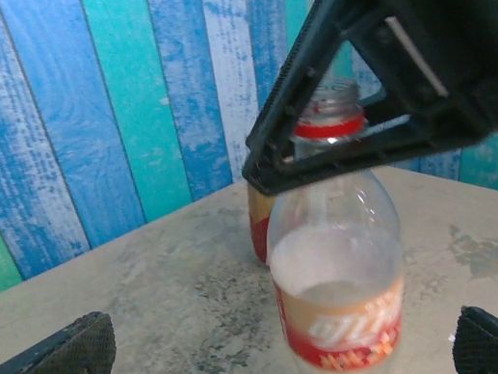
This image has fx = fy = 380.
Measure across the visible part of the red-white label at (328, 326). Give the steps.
Real span ≈ 5.7 cm
Endpoints: (283, 330), (401, 322)
Span in pixels = √((401 − 283)² + (330 − 322)²) = 118 px
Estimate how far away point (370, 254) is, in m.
0.156
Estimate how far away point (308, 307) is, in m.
0.161
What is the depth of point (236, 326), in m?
0.399
